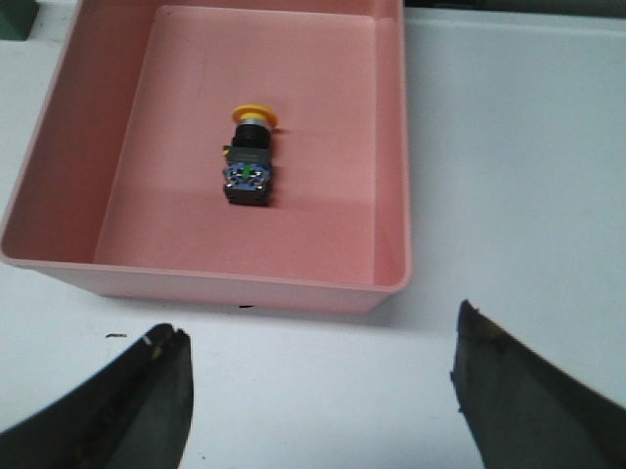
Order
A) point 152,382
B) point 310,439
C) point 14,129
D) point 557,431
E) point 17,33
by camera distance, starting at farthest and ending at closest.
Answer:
1. point 17,33
2. point 14,129
3. point 310,439
4. point 152,382
5. point 557,431

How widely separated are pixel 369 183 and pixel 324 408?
7.23 inches

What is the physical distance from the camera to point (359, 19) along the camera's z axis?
47.9 centimetres

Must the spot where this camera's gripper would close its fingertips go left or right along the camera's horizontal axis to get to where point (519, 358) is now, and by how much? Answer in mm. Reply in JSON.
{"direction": "right", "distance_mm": 36}

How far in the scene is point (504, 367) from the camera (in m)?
0.09

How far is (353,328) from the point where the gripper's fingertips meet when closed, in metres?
0.25

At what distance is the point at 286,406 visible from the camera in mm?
341

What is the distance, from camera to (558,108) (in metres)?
0.44

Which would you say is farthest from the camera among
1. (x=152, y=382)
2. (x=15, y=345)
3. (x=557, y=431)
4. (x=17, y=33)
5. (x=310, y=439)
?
(x=17, y=33)

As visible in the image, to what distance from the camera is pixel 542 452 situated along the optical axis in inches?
2.93

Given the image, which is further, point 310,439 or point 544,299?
point 544,299

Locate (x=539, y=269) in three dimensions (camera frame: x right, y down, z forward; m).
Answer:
(0.181, 0.036, 0.383)

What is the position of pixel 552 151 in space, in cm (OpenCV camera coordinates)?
(21.2, -6.2, 42.5)

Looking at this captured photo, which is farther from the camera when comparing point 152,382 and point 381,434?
point 381,434

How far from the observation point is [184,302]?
1.211 ft

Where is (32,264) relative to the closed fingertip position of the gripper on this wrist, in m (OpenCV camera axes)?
(-0.158, -0.009, 0.156)

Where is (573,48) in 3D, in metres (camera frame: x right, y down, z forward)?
(0.256, -0.170, 0.472)

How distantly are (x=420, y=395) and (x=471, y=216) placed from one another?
151 millimetres

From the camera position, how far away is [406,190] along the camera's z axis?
0.29m

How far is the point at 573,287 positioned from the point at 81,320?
377 millimetres

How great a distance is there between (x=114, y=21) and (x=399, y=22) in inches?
9.00

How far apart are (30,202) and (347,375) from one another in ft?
0.79

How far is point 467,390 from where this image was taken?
107 mm

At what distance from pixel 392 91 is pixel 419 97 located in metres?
0.10

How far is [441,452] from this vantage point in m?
0.33

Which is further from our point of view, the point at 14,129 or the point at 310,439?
the point at 14,129

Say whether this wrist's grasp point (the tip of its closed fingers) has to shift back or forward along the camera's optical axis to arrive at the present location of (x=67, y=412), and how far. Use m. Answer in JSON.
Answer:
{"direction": "back", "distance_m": 0.041}
